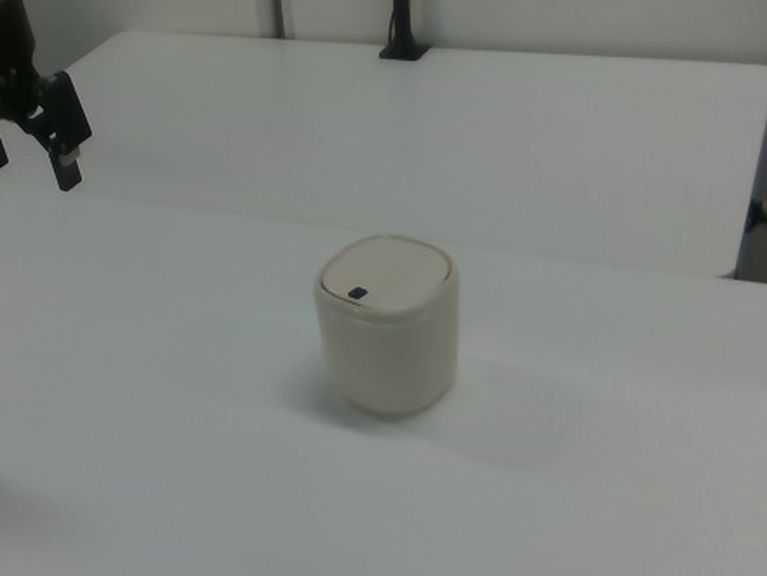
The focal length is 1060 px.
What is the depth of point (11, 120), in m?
0.87
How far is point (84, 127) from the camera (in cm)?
85.3
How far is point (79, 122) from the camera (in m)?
0.85
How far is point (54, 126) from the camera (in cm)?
83.7
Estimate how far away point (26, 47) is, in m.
0.83
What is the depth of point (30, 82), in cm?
83.6
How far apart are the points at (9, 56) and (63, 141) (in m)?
0.08
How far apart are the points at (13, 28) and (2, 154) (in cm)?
15.5
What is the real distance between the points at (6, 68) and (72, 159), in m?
0.09
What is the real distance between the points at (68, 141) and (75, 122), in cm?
2.0
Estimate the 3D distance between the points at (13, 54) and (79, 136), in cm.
8.1
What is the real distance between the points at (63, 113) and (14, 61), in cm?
5.5
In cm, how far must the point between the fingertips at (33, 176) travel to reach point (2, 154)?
4.6
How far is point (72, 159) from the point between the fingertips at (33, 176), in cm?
6.2
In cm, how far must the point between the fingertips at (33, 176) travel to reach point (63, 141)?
8.9
